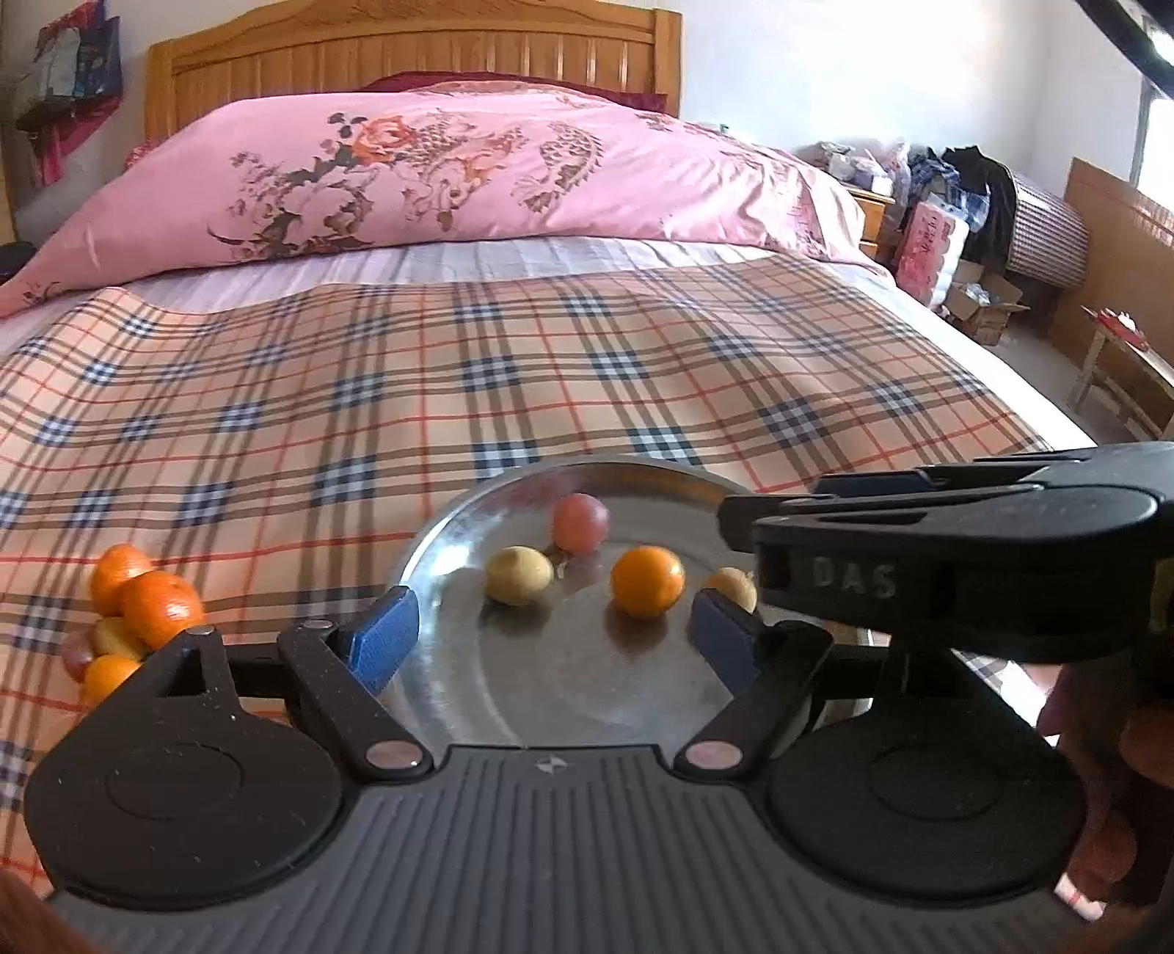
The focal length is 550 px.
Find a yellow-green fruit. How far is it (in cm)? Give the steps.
Pixel: (519, 574)
Edge pixels: (486, 574), (552, 579)
Span in the image = √((552 − 486)² + (579 − 574)²) = 66 px
Physical span ≈ 3.0 cm
Distance = focal length × physical span ÷ span in the image = 550 × 3.0 ÷ 66 = 25.0 cm
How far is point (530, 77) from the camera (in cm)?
154.4
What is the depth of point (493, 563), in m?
0.245
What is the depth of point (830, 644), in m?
0.089
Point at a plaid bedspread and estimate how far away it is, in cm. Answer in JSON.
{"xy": [275, 448], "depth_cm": 34.2}
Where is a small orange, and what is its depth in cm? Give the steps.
Pixel: (650, 574)
Edge pixels: (610, 582), (684, 582)
Span in the image = 684 − 610 = 74 px
Physical span ≈ 3.5 cm
Distance = focal length × physical span ÷ span in the image = 550 × 3.5 ÷ 74 = 26.0 cm
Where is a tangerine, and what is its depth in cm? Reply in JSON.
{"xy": [124, 561], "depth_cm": 21.3}
